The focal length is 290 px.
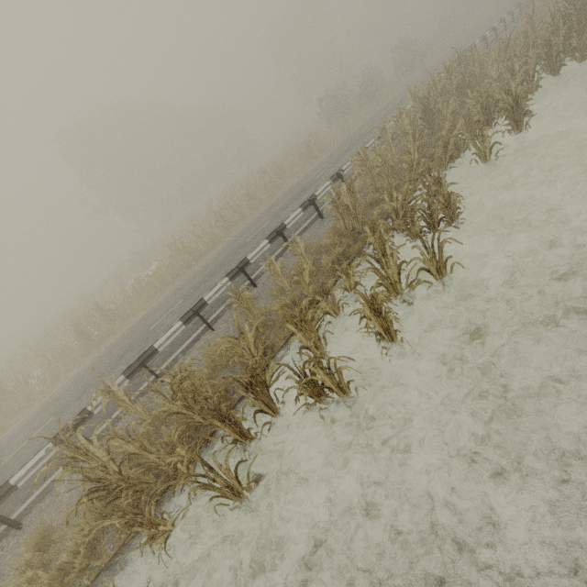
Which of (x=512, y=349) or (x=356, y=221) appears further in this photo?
(x=356, y=221)

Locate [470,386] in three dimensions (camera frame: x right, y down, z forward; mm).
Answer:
(2714, 1424, 4488)

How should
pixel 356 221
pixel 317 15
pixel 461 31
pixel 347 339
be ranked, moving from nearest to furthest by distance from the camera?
1. pixel 347 339
2. pixel 356 221
3. pixel 461 31
4. pixel 317 15

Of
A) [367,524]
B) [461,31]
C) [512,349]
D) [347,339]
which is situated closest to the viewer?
[367,524]

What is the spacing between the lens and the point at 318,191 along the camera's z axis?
1174 centimetres

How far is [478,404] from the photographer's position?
4234 millimetres

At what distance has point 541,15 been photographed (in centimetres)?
1789

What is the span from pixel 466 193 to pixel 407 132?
12.5 feet

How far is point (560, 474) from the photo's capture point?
10.7 ft

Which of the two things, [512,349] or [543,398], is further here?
[512,349]

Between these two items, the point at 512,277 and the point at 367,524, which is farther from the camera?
the point at 512,277

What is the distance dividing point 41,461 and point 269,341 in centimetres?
619

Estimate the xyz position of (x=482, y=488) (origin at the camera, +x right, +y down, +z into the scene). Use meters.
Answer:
(2.27, 2.33, 3.51)

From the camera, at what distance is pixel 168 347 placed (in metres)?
9.53

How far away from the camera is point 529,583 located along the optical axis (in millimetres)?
2805

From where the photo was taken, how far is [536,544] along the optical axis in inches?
117

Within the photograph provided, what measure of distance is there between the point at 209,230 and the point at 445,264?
18.6 m

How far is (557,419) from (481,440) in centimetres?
91
